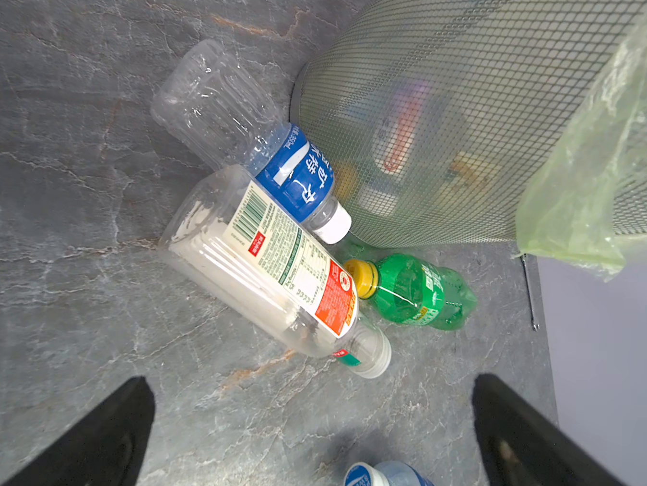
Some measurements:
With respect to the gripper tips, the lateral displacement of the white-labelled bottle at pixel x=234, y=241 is 4 centimeters left.
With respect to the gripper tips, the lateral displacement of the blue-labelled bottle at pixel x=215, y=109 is 5 centimeters left.
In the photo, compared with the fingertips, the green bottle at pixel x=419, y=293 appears higher.
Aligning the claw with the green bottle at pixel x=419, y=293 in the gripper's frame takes 10 centimeters right and 10 centimeters down.
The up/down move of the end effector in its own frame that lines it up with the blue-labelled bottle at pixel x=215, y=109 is 5 centimeters up.
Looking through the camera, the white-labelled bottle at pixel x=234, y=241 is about 17 centimeters away.
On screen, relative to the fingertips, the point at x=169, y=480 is lower.
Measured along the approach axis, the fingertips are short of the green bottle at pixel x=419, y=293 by 17 centimeters.
